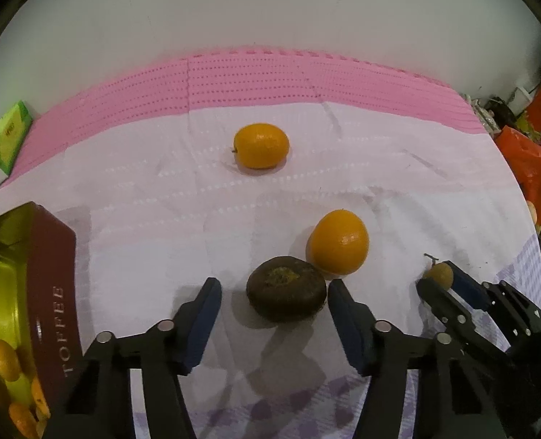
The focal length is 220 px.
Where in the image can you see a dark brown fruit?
(286, 293)

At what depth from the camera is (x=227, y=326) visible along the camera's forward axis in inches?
4.82

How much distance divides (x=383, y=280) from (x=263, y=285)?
0.310 ft

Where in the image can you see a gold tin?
(45, 287)

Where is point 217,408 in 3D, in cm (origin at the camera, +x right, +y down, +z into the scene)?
(-3.3, 11.6, 9.7)

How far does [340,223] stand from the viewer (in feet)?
0.412

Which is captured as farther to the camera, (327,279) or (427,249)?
(427,249)

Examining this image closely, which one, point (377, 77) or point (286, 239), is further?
point (377, 77)

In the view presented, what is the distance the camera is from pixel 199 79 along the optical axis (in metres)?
0.223

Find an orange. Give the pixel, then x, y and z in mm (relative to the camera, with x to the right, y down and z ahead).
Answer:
(338,242), at (39, 13, 121)

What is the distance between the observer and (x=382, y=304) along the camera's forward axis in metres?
0.138

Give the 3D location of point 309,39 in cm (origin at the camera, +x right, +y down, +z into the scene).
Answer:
(6.1, -28.6, 26.4)

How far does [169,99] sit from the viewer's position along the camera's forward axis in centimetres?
20.4

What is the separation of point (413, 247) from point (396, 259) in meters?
0.024

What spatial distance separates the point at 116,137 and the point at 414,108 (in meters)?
0.408

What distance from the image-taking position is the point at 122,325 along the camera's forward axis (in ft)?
0.363

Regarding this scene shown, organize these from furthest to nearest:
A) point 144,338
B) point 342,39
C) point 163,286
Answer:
point 342,39
point 163,286
point 144,338

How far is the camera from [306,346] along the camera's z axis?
12.2 centimetres

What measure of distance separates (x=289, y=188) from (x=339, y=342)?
0.384 ft

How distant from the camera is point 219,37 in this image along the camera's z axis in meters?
0.234
